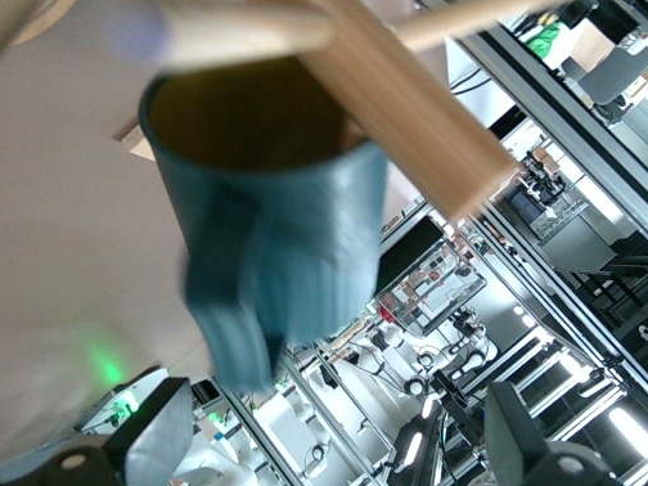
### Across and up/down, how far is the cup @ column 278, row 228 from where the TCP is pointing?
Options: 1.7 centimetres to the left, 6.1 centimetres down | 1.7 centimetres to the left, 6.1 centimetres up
1.7 centimetres to the left, 6.1 centimetres up

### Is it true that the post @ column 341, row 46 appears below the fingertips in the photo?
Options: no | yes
no

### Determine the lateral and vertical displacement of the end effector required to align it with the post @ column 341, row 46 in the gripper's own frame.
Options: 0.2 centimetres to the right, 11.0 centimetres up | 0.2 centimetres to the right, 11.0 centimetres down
0.2 centimetres to the right, 11.0 centimetres up

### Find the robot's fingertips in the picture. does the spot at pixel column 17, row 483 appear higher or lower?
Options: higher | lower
lower

